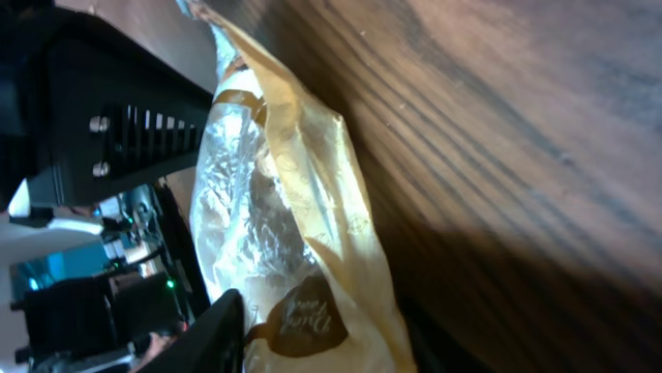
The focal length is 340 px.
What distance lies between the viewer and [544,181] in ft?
0.205

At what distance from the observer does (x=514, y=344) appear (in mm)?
76

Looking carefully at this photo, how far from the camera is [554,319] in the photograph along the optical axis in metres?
0.067

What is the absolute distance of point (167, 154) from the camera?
0.499 feet

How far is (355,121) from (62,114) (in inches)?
3.97

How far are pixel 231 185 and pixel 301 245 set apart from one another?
35 millimetres

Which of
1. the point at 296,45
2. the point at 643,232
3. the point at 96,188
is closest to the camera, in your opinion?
the point at 643,232

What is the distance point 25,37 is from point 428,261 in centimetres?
14.0

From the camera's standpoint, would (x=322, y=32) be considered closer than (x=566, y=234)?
No

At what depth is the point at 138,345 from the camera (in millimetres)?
351

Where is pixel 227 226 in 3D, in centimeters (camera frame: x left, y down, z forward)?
(3.2, 1.3, 10.6)

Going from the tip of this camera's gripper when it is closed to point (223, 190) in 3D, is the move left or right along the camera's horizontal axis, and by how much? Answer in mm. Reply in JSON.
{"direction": "left", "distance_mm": 33}

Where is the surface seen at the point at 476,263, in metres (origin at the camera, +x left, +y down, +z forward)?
(-0.035, 0.019, 0.079)

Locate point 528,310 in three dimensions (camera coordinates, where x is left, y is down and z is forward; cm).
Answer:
(-4.3, 2.7, 7.1)

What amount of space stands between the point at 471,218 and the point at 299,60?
0.081 m

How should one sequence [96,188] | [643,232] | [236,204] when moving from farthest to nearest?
1. [96,188]
2. [236,204]
3. [643,232]

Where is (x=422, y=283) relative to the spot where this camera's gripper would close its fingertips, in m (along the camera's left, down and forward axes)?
(-0.027, -0.007, 0.001)

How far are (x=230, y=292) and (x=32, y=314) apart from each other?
1.090ft

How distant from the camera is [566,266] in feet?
0.206

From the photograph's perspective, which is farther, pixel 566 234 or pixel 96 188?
pixel 96 188

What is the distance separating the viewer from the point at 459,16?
0.068 meters

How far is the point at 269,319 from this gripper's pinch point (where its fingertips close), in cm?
2.0

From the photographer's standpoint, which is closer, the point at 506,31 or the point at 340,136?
the point at 506,31

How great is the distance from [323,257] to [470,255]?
0.116ft

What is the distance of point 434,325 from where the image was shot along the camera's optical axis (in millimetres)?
72

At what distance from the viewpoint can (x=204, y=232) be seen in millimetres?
114

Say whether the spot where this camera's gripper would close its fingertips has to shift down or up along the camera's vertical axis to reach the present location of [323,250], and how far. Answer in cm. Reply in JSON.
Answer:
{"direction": "up", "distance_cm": 2.0}
